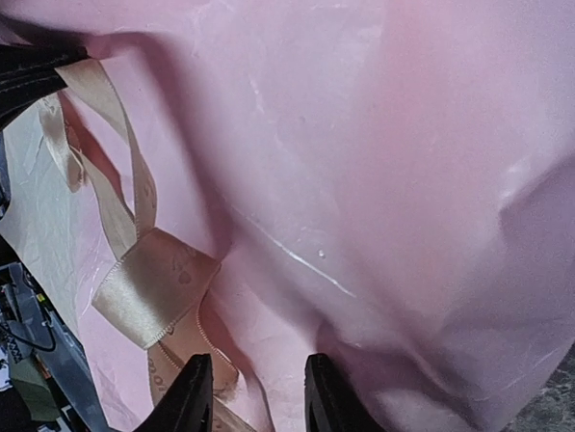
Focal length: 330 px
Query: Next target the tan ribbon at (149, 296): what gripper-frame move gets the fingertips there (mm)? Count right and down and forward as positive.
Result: [-33, -21, 10]
